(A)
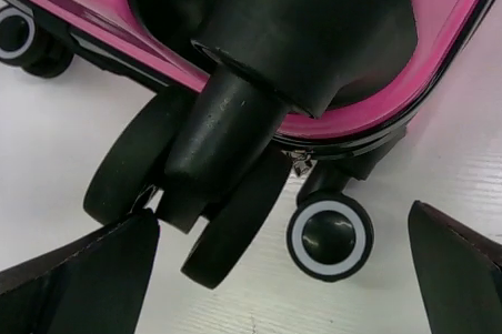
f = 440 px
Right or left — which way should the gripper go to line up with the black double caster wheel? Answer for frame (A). left
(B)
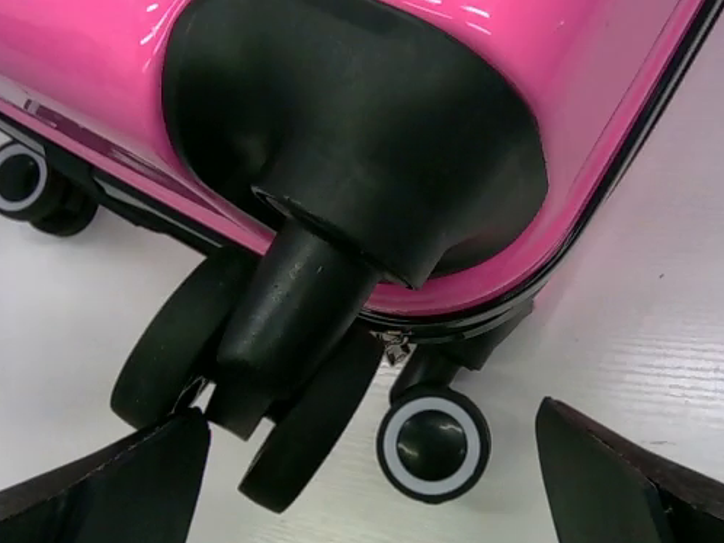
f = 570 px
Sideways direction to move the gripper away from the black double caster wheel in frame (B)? right
